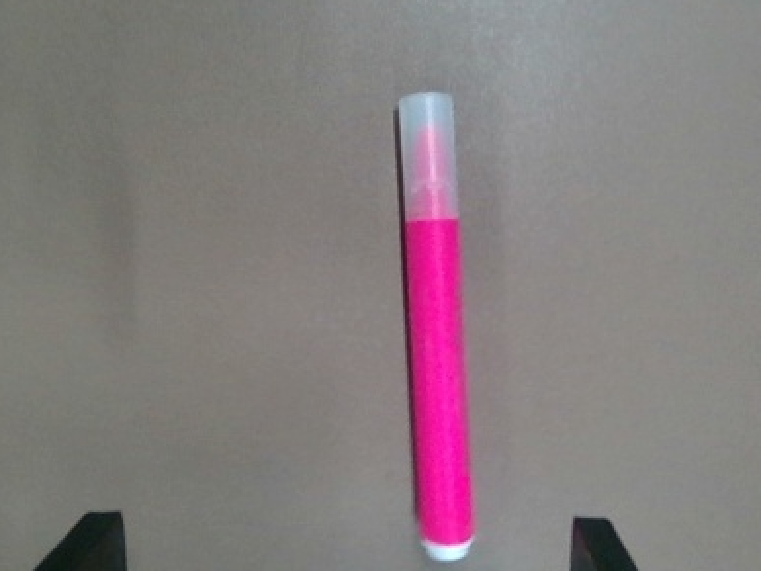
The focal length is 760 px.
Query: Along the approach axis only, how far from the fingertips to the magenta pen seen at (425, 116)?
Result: 0.061 meters
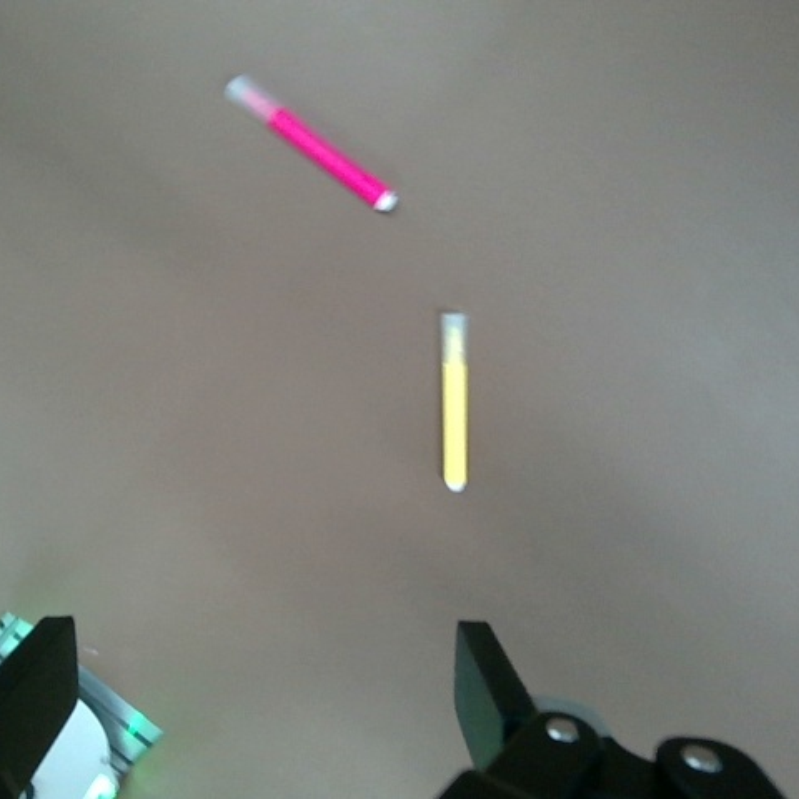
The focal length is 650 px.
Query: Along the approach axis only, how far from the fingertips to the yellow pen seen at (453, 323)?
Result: 0.297 meters
